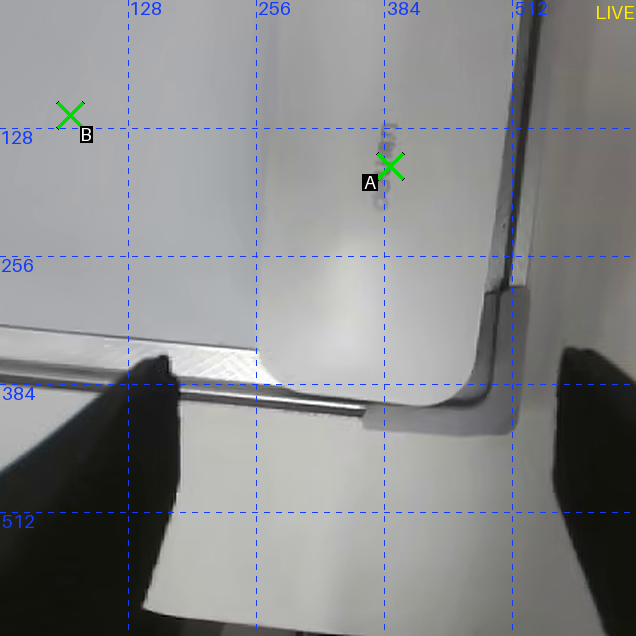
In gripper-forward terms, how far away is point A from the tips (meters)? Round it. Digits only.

0.10

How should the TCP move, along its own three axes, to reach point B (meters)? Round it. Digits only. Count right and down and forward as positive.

-0.09, -0.02, 0.13

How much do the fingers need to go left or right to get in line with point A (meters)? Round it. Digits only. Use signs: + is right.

0.01

